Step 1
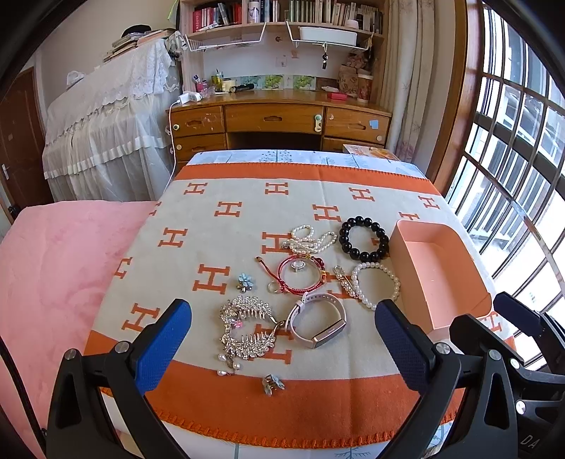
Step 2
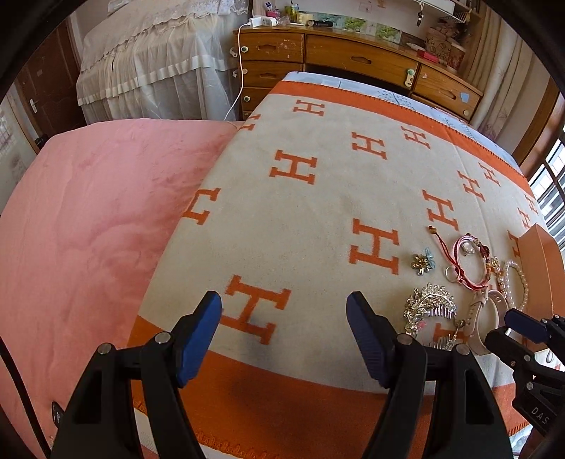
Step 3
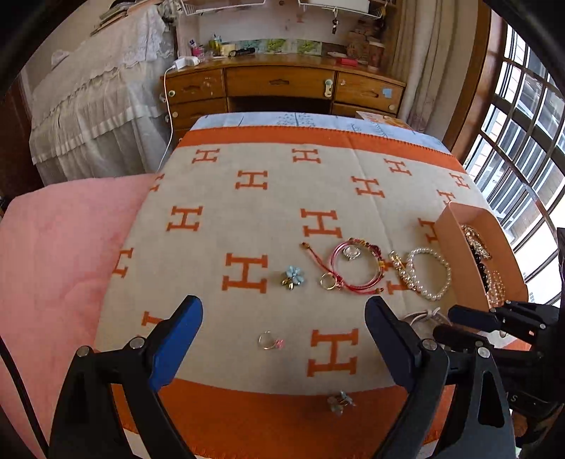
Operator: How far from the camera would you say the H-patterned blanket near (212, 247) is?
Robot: 23.8 centimeters.
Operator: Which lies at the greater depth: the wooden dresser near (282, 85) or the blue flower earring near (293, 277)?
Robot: The wooden dresser.
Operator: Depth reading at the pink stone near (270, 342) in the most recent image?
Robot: 18.1 centimeters.
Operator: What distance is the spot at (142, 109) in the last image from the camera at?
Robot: 79.3 centimeters.
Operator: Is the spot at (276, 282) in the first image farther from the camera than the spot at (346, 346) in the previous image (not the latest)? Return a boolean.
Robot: True
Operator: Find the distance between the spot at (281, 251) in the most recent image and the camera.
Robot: 23.6 centimeters.
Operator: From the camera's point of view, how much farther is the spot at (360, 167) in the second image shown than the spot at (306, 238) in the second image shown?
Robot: 4.3 centimeters.
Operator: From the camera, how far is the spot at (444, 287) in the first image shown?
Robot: 25.5 centimeters.
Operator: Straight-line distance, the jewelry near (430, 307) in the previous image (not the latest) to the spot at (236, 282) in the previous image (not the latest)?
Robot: 15.7 centimeters.
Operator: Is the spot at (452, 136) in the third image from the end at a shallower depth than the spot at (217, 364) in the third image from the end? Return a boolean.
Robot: False
